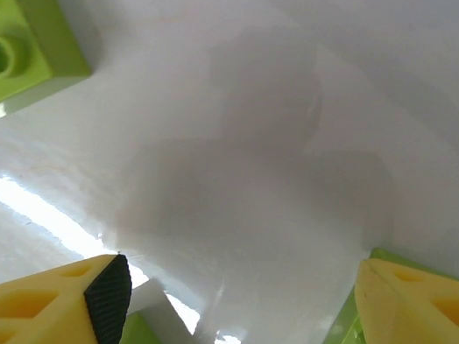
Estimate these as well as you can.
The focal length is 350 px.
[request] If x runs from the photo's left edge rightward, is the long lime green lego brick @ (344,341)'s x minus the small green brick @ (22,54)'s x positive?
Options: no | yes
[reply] yes
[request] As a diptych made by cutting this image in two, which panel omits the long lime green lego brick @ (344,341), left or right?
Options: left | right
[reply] left
